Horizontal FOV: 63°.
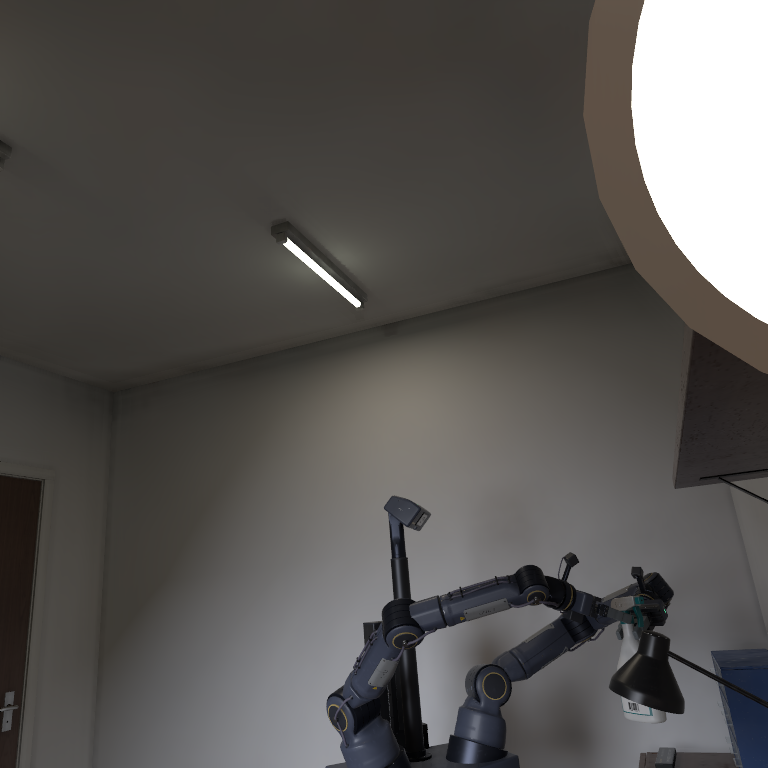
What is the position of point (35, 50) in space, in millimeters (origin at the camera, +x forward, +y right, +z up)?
(1408, -777, 744)

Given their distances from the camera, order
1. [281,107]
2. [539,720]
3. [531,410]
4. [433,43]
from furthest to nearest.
[531,410], [539,720], [281,107], [433,43]

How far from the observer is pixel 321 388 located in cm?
303.3

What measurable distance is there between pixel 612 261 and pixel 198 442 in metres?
2.153

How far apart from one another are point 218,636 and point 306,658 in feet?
1.545

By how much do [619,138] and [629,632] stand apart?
1.638m

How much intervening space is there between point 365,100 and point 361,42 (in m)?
0.181

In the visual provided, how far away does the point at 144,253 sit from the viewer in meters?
2.232

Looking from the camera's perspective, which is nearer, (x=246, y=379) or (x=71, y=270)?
(x=71, y=270)

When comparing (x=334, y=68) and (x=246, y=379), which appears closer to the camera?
(x=334, y=68)

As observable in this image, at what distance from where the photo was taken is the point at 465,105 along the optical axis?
167.6 cm

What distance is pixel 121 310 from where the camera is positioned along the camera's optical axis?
2632mm

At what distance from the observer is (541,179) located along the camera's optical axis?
2011mm

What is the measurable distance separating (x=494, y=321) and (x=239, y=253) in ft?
3.732

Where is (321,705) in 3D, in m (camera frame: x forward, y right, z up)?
(2.625, -0.260, -1.337)

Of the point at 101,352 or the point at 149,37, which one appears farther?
the point at 101,352

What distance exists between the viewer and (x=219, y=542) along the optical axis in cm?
303.2

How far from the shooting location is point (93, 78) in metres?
1.494

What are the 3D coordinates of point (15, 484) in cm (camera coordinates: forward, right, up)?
(290.7, -169.7, -46.3)

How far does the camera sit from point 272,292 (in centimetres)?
258.9

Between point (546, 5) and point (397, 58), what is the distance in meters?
0.352

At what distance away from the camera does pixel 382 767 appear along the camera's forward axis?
1.547 m

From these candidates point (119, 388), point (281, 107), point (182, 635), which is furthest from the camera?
point (119, 388)
